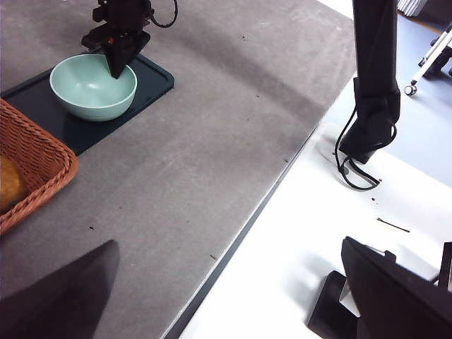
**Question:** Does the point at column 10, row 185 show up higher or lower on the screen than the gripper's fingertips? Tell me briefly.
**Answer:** In the image, the point at column 10, row 185 appears higher than the gripper's fingertips.

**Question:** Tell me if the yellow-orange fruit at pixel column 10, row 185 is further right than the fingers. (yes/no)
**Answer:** no

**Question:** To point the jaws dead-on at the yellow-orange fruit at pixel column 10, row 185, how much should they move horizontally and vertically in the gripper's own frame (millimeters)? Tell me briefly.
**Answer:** The gripper should go 250 mm left and 73 mm down.

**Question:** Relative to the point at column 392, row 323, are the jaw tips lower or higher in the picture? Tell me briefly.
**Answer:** The jaw tips are higher in the picture.

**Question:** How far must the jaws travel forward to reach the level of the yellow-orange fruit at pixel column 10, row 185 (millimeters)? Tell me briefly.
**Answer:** Something like 229 mm.

